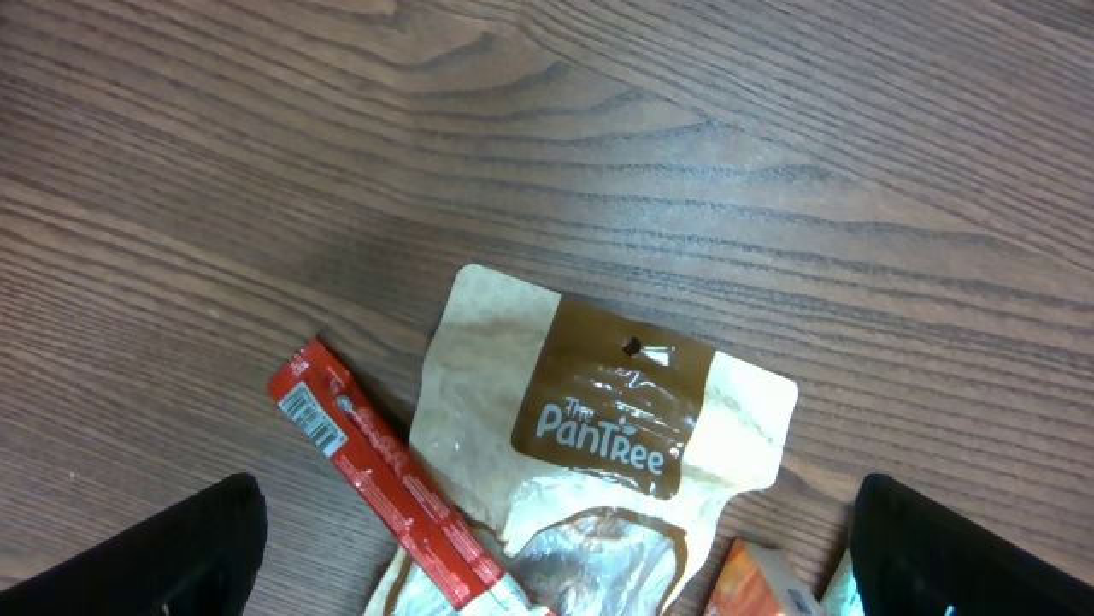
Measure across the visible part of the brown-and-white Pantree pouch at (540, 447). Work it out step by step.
True size ≈ 13.7 cm
Edges: (418, 405), (722, 509)
Size in the image = √((722 − 418)² + (509 − 405)²) = 321 px
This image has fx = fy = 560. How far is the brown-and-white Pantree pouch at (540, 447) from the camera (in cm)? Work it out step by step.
Depth = focal length × true size / size in the image = 560 × 13.7 / 321 = 23.9 cm
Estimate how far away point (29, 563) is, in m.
0.25
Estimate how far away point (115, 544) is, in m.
0.07
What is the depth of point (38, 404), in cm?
24.0
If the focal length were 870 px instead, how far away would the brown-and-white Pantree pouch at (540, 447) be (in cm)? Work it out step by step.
Depth = focal length × true size / size in the image = 870 × 13.7 / 321 = 37.1 cm
